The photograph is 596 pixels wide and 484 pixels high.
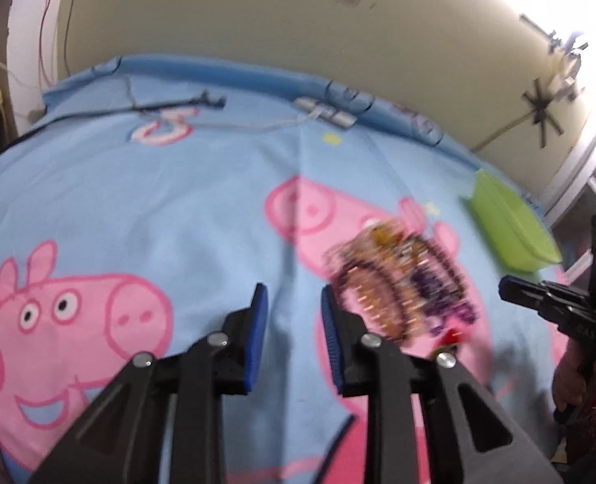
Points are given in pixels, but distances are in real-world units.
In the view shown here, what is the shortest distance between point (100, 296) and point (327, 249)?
157 mm

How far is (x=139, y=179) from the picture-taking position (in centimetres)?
17.1

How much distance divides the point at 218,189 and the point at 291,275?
0.092 m

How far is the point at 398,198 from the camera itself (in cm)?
26.1

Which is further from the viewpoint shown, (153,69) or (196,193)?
(153,69)

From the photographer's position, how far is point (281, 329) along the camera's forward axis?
0.446 feet

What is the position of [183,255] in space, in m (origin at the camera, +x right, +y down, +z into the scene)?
(-0.072, 0.009, 0.146)

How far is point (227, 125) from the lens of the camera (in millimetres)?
259

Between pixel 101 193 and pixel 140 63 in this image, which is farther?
pixel 140 63

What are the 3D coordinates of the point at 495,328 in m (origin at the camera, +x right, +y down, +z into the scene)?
(0.198, 0.087, 0.182)

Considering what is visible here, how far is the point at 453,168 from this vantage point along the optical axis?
390 mm

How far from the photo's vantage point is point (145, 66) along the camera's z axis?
0.950ft

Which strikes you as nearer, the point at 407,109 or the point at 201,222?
the point at 201,222

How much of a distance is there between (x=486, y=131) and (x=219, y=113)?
52.9 centimetres

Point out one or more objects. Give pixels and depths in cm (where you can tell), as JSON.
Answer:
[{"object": "small red bead", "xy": [450, 337], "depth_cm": 15.3}, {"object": "green tray", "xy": [509, 226]}, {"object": "bed sheet", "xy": [192, 205], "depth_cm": 17.2}]

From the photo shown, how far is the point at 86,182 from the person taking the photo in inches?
5.97

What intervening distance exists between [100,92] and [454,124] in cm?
64.1

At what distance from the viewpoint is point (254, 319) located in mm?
92
